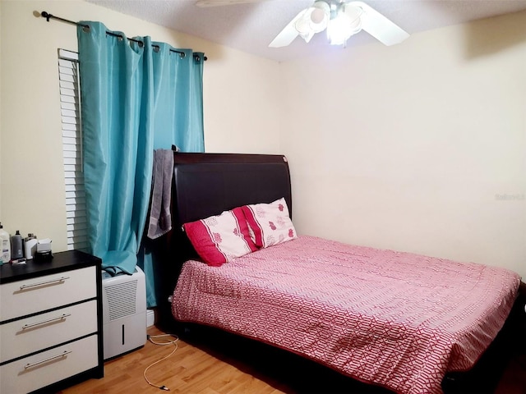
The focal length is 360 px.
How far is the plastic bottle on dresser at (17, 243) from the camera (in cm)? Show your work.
Endpoints: (16, 230), (17, 259)
Real span ≈ 16.6 cm
Span in pixels = √((17 − 16)² + (259 − 230)²) = 29 px
Depth = focal length × real span / span in pixels = 360 × 16.6 / 29 = 206.1 cm
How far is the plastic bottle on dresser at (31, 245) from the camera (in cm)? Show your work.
Endpoints: (30, 233), (30, 259)
Real span ≈ 15.2 cm
Span in pixels = 259 − 233 = 26 px
Depth = focal length × real span / span in pixels = 360 × 15.2 / 26 = 210.5 cm
